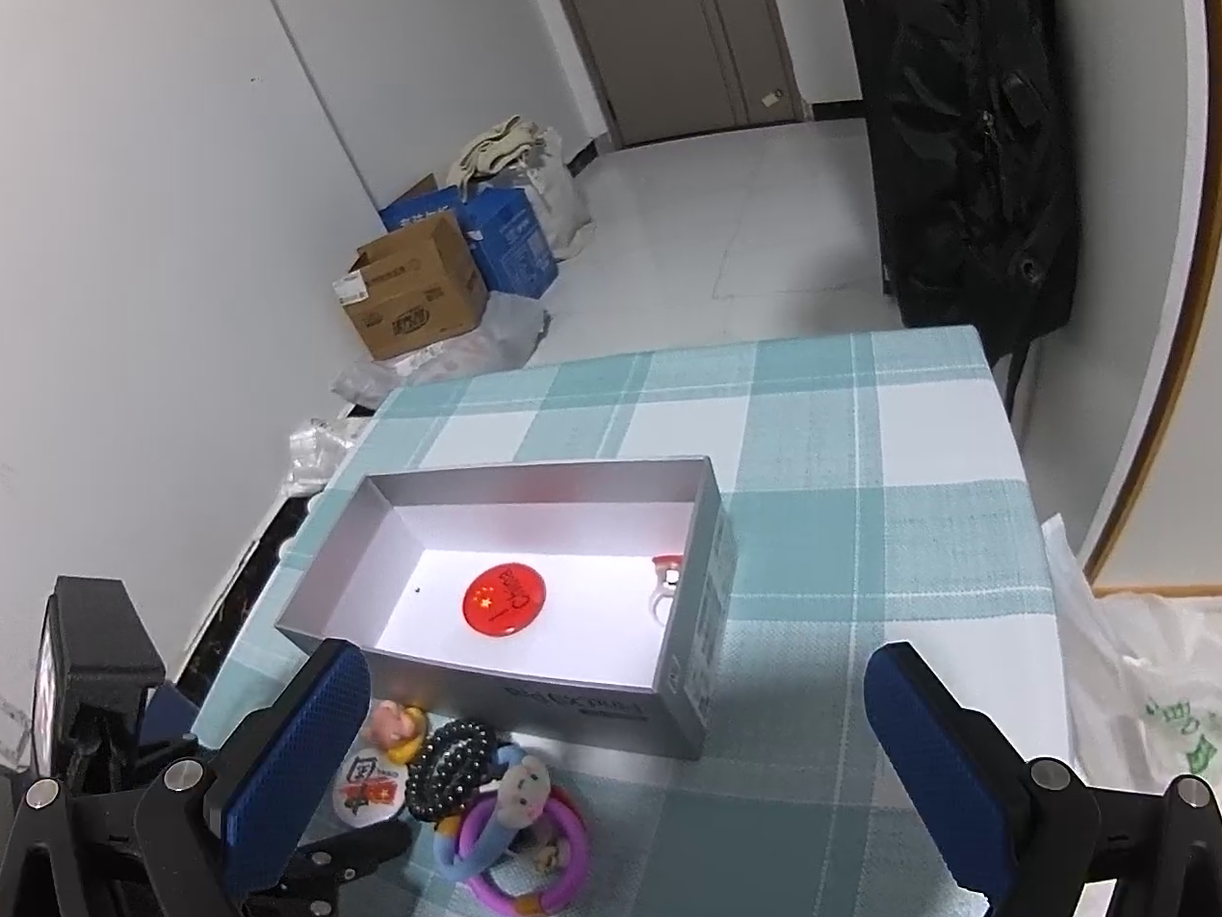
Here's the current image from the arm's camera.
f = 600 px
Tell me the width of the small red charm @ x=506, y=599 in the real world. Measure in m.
Approx. 0.042 meters
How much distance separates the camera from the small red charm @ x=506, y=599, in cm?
Approx. 27.4 centimeters
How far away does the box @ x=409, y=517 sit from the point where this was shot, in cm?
Approx. 30.7 centimeters
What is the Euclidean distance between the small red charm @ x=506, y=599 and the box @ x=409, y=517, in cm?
Approx. 7.6 centimeters
